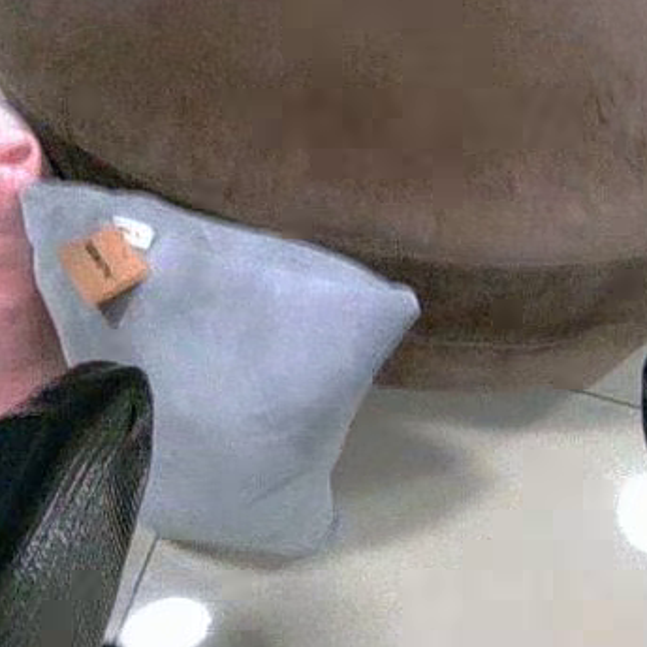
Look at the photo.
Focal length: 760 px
* **the orange-brown cardboard tag grip opening:** 42 mm.
* **the grey pillow @ column 260, row 335 / the orange-brown cardboard tag @ column 102, row 262 distance:** 114 mm.
* **the grey pillow depth from viewpoint:** 493 mm.
